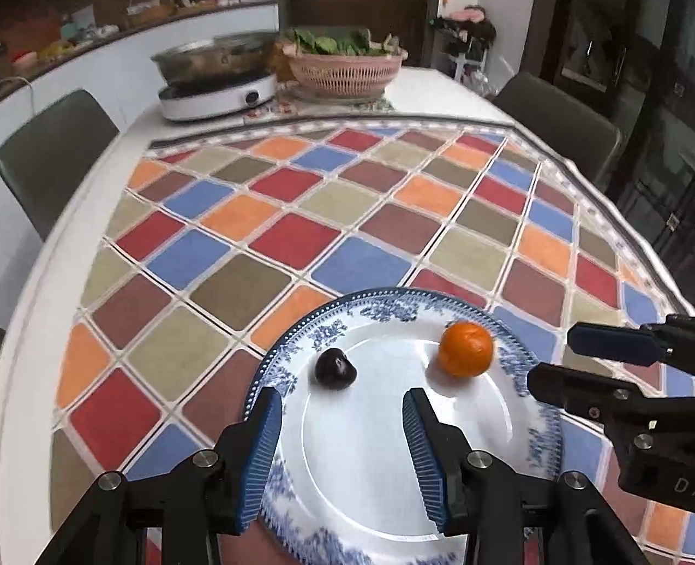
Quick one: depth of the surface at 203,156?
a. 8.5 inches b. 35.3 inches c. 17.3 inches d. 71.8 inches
c.
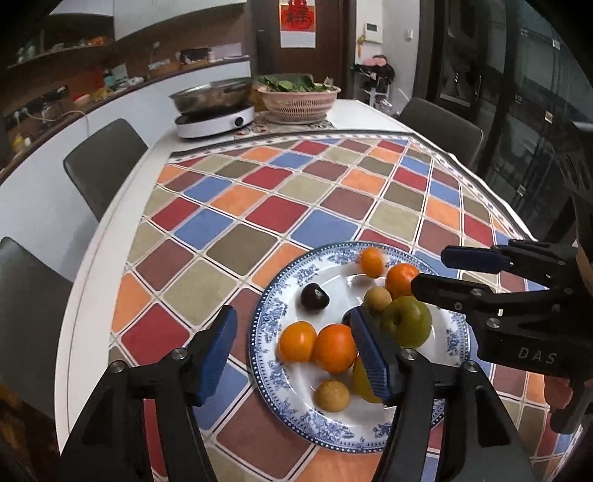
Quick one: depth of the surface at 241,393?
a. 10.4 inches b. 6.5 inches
b.
